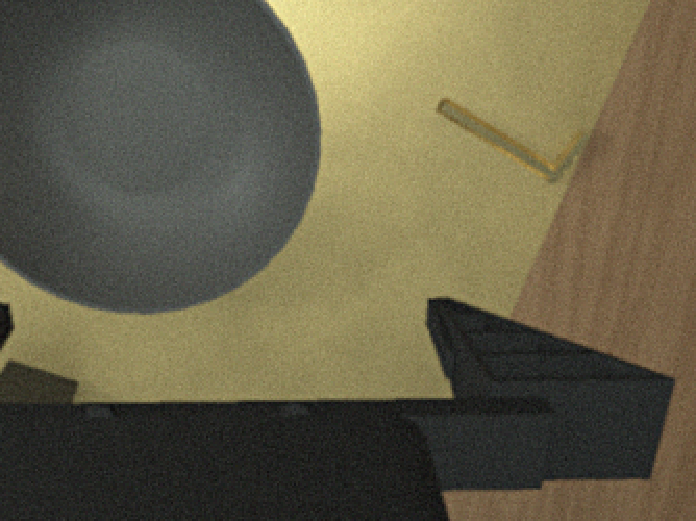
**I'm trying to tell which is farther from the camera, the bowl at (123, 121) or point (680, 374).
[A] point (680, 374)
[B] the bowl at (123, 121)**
[A]

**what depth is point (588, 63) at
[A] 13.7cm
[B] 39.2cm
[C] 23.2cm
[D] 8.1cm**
[B]

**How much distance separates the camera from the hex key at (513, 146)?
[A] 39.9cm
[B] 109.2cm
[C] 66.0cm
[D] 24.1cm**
[A]

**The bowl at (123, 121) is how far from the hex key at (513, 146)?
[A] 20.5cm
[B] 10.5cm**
[A]

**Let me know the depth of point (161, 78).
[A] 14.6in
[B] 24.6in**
[A]

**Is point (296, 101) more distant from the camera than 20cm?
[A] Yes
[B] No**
[A]

